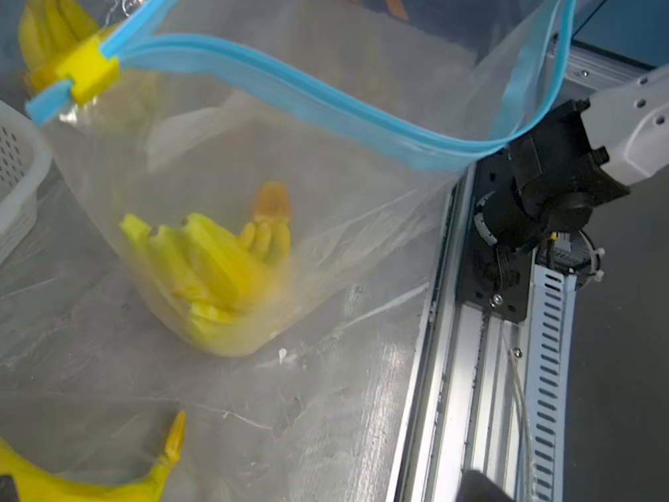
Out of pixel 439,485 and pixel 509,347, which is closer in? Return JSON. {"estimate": "pixel 439,485"}
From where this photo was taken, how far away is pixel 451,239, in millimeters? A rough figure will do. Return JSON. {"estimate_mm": 529}
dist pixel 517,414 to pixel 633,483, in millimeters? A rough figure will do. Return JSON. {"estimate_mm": 112}
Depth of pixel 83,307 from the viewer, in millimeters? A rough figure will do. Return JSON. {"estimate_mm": 382}
